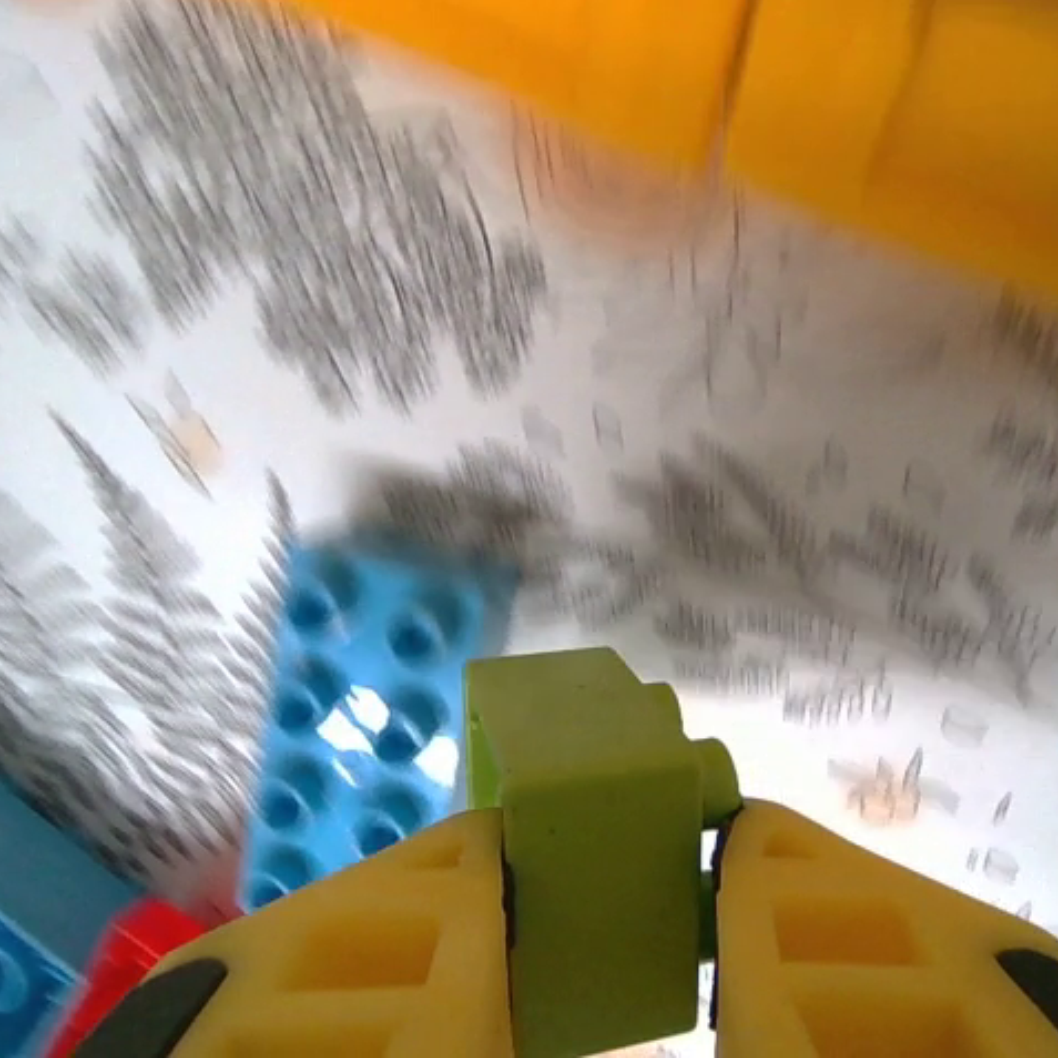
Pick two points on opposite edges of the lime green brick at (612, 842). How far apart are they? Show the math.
Actual size ~ 2.3 cm
Edge pixels: (507, 863), (731, 820)
Apparent size = sqrt((731 - 507)**2 + (863 - 820)**2) = 228 px
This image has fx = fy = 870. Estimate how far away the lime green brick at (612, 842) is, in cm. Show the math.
Depth = focal length * actual size / apparent size = 870 * 2.3 / 228 = 8.8 cm
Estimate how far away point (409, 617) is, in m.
0.126
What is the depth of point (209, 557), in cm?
15.2
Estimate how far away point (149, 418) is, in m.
0.150
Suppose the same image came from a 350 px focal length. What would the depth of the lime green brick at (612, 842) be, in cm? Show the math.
Depth = focal length * actual size / apparent size = 350 * 2.3 / 228 = 3.5 cm
